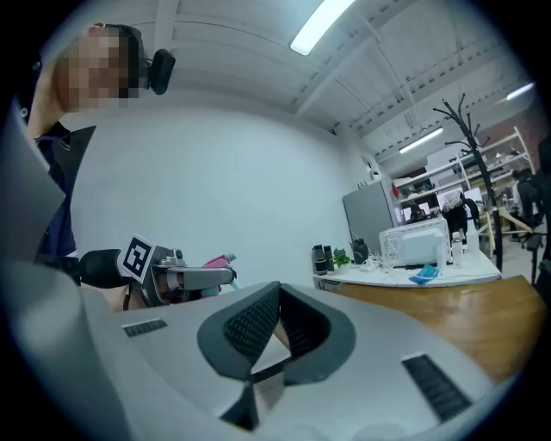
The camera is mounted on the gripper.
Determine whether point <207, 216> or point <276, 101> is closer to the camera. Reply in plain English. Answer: For point <207, 216> versus point <276, 101>, closer to the camera is point <207, 216>.
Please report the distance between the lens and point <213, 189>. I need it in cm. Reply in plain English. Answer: The camera is separated from point <213, 189> by 80.5 centimeters.
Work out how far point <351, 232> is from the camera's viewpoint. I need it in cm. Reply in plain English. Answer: The distance between the camera and point <351, 232> comes out to 136.4 centimeters.
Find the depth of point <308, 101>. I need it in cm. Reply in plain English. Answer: Along the camera's viewing axis, point <308, 101> is 123.2 centimeters out.
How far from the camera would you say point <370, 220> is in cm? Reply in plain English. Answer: Point <370, 220> lies at roughly 115.3 centimeters from the camera.
